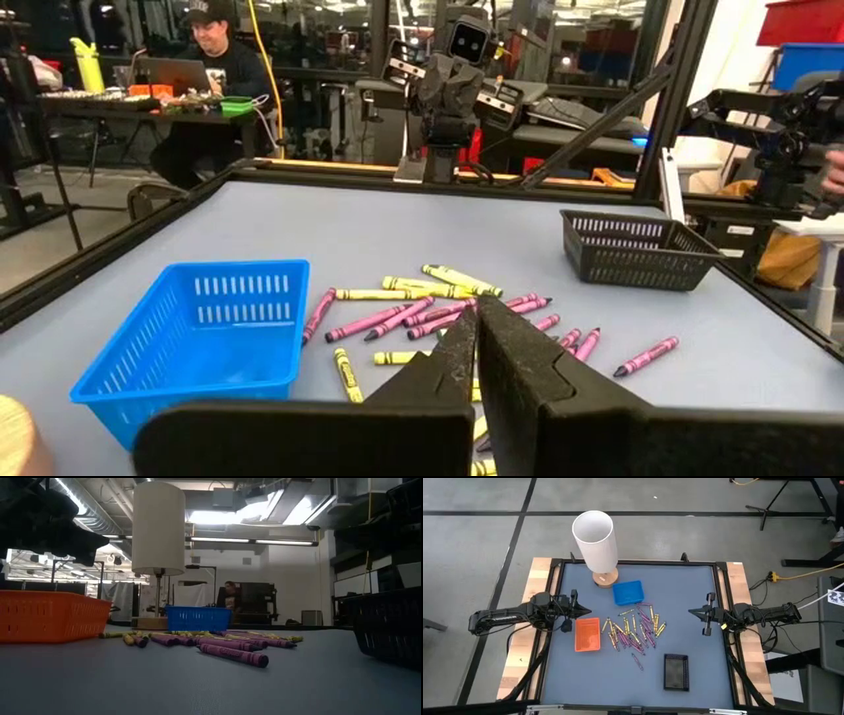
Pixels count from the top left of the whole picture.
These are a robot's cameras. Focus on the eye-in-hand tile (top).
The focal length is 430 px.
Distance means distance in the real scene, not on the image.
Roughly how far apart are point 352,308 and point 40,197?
2.734 m

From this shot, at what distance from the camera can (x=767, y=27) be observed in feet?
8.266

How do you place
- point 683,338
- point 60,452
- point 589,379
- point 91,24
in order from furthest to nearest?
point 91,24 → point 683,338 → point 60,452 → point 589,379

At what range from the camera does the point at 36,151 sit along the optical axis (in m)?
2.478

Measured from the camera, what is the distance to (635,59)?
333.4 cm

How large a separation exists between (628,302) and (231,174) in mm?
627

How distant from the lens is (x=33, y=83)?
1.590 m

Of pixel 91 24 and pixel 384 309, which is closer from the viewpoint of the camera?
pixel 384 309

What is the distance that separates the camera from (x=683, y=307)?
1.485ft

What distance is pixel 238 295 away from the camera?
14.15 inches

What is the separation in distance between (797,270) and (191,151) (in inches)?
91.49

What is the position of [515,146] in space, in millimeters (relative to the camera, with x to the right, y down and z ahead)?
(226, -239, 1066)

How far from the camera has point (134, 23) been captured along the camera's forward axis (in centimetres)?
275.8

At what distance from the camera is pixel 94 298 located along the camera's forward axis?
378mm

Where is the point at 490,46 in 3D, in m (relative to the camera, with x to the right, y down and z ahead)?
(0.083, -0.254, 0.551)

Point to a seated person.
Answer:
[236, 67]

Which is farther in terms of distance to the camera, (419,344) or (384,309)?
(384,309)

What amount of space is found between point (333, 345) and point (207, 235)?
0.864ft
